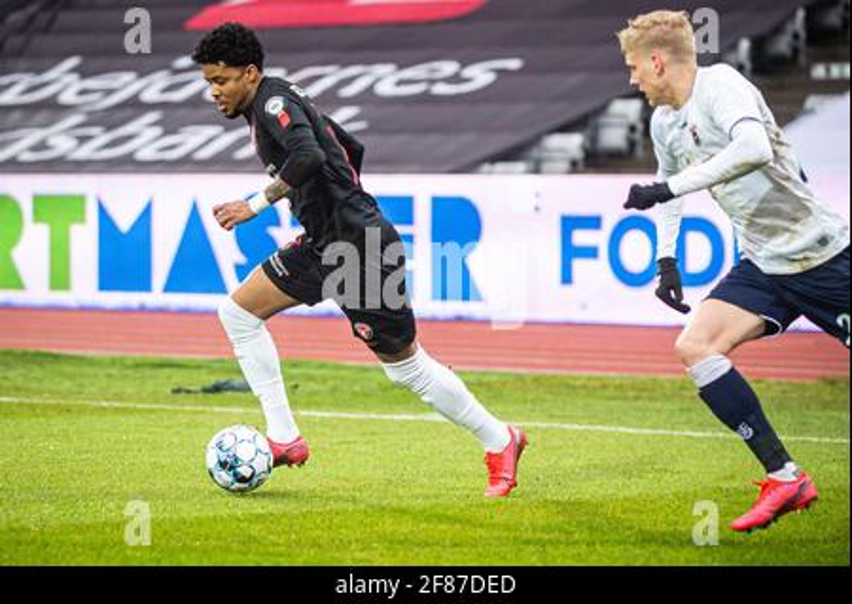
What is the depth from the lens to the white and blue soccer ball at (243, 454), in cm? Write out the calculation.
Edge pixels: (204, 458), (272, 458)
Physical span parallel to the image plane ≈ 29.2 cm
Apparent span = 272 - 204 = 68 px
Focal length ≈ 3590 px
Depth = focal length × physical span / apparent span = 3590 × 29.2 / 68 = 1541.6 cm
